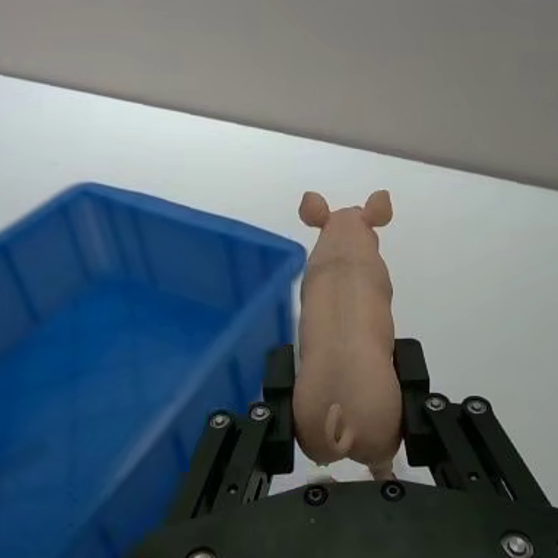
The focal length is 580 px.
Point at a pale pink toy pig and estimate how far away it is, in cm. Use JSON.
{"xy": [348, 393], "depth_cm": 14.9}
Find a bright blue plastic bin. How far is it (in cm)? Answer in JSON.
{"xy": [43, 383], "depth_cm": 33.3}
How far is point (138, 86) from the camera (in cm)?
65.1
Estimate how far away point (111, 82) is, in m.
0.664
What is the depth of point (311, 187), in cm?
50.8
